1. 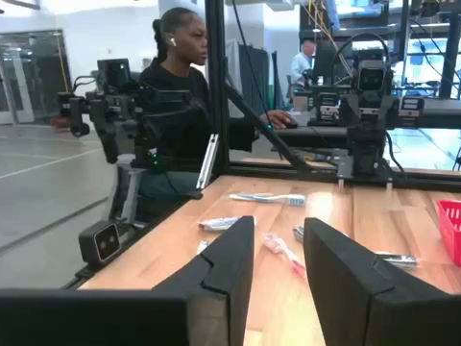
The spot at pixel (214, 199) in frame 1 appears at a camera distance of 66.0 cm.
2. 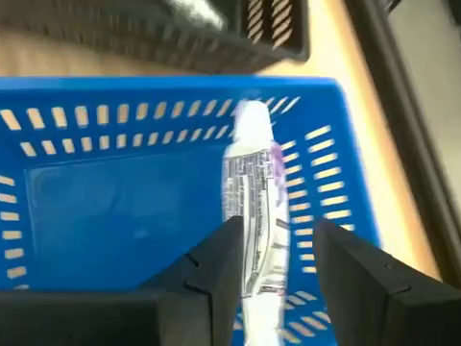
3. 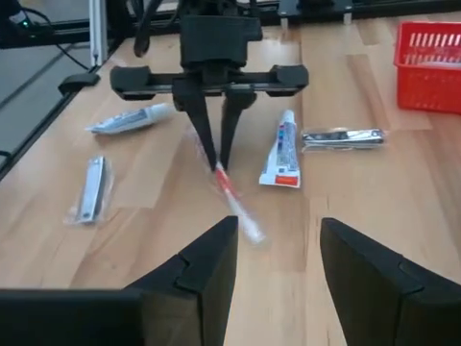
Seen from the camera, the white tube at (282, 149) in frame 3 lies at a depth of 29.6 cm.
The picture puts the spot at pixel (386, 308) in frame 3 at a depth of 6.1 cm.
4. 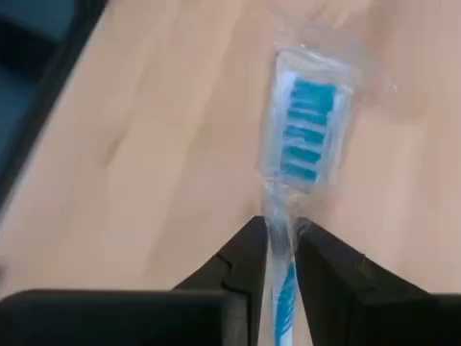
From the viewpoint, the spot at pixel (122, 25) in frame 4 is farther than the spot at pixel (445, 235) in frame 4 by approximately 6.7 cm.
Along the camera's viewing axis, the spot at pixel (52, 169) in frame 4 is 21.0 cm out.
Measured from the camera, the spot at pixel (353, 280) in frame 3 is 7.7 cm away.
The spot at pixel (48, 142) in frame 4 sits 21.5 cm from the camera.
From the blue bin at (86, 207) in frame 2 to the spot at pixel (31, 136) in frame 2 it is 3.9 cm.
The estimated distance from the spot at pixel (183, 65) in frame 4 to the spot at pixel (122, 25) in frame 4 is 5.8 cm.
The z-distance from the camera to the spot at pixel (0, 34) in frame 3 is 65.7 cm.
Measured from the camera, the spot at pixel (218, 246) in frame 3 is 7.9 cm away.
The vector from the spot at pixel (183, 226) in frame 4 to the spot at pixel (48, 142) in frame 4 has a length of 10.9 cm.
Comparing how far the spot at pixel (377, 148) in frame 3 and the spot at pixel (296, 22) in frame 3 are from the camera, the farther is the spot at pixel (296, 22) in frame 3.
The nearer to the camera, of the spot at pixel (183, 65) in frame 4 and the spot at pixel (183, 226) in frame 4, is the spot at pixel (183, 226) in frame 4.
